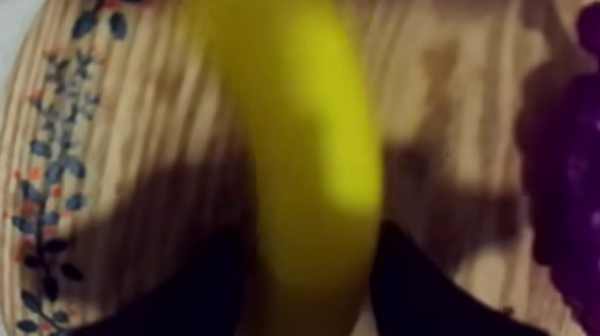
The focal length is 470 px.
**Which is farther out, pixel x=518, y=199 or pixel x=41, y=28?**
pixel x=518, y=199

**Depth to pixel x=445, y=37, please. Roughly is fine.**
approx. 13 cm

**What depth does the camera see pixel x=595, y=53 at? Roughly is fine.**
approx. 10 cm

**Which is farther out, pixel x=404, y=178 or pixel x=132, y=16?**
pixel x=404, y=178

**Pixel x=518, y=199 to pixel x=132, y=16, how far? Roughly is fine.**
approx. 14 cm

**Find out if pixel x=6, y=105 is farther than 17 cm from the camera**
no

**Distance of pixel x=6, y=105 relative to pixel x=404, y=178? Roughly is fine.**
approx. 12 cm

